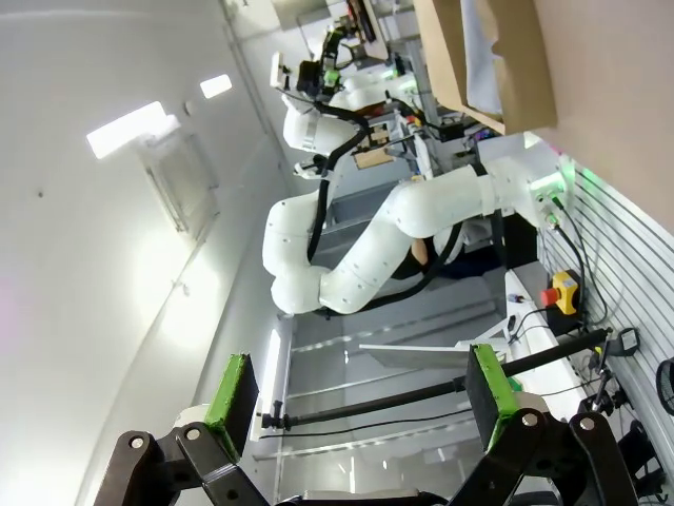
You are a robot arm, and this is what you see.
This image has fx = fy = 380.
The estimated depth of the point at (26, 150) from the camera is 1.41 meters.
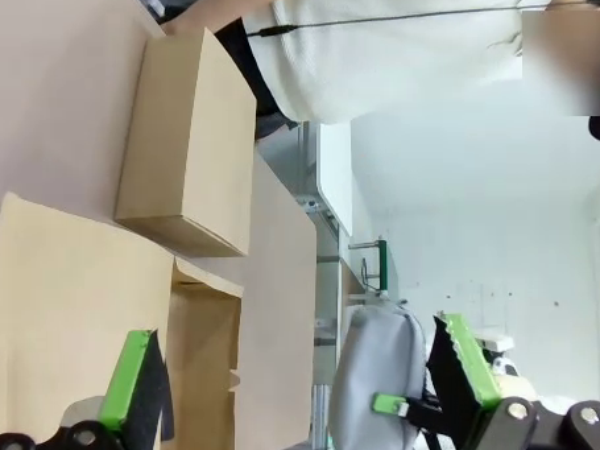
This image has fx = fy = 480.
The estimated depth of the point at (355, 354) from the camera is 0.57 meters.
